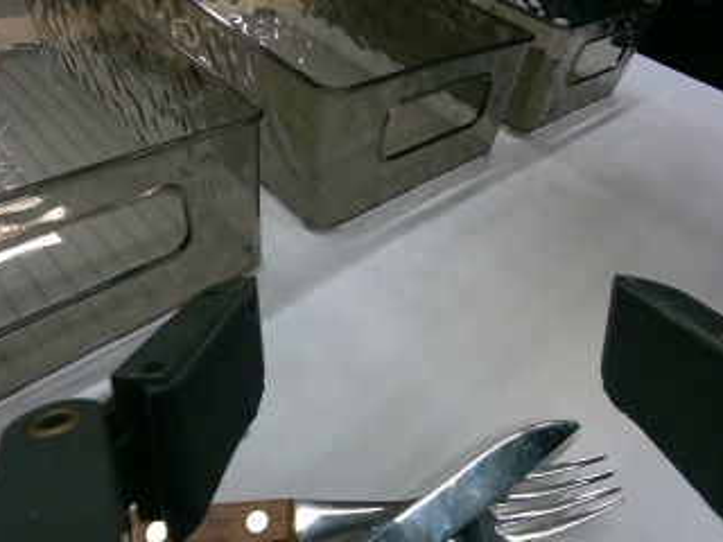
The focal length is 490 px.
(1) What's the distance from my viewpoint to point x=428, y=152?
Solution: about 27 centimetres
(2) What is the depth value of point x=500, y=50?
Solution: about 25 centimetres
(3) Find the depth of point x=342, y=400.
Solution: about 18 centimetres
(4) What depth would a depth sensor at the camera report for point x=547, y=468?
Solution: about 17 centimetres
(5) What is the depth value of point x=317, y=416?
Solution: about 18 centimetres
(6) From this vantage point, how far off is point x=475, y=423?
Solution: about 18 centimetres
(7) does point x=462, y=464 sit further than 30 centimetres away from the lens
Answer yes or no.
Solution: no
